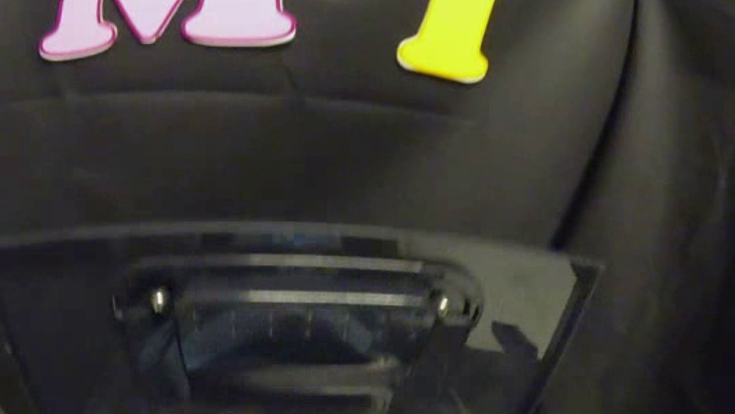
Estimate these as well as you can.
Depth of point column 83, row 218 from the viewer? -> Approx. 58.7 centimeters
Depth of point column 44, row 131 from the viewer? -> Approx. 51.8 centimeters
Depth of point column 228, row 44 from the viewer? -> Approx. 55.5 centimeters
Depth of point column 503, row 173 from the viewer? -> Approx. 74.2 centimeters
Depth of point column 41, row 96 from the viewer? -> Approx. 49.6 centimeters
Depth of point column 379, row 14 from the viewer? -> Approx. 58.6 centimeters
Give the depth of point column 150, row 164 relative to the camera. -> Approx. 59.3 centimeters
